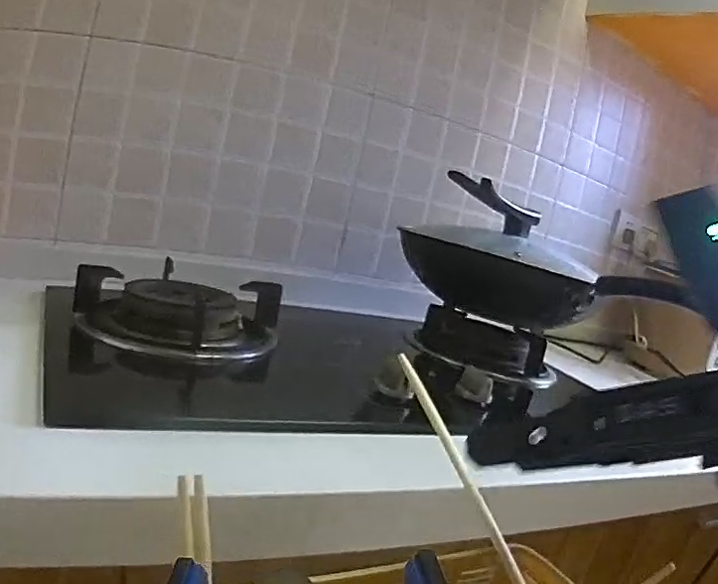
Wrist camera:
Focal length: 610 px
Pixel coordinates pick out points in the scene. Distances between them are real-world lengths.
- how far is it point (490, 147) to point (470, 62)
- Around 16.6cm, point to point.
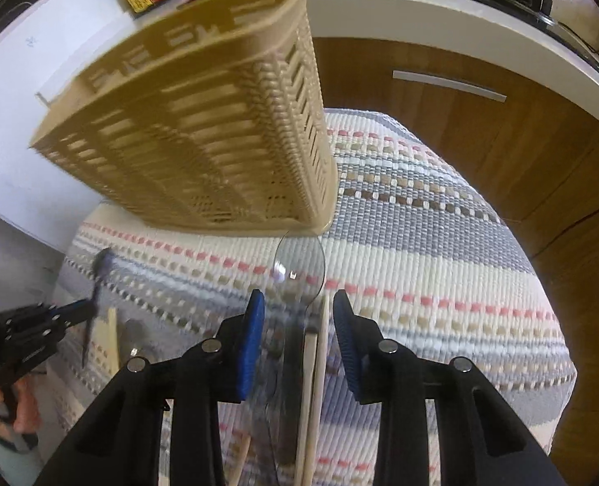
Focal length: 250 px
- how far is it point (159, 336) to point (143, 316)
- Around 2.7cm, point to point.
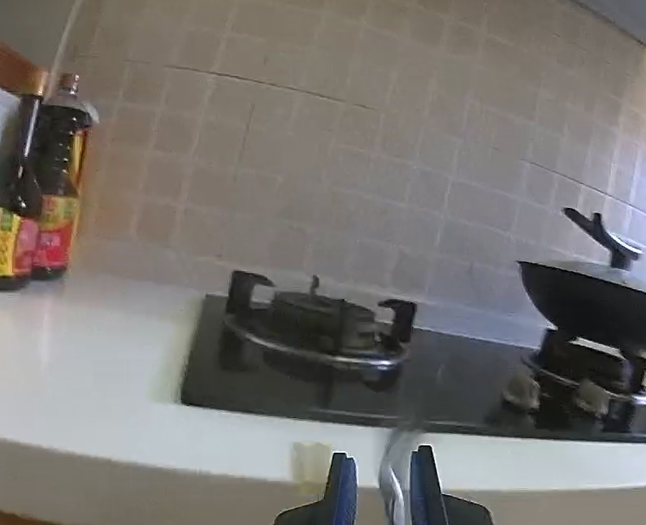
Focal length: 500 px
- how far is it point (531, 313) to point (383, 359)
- Around 55.6cm, point to point.
